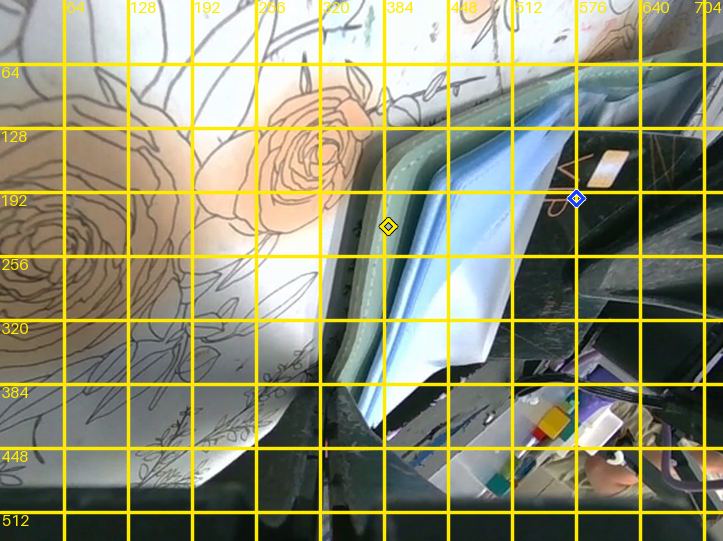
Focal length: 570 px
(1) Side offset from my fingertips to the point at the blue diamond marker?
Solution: Right 0.072 meters.
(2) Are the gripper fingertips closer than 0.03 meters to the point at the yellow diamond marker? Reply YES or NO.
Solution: NO.
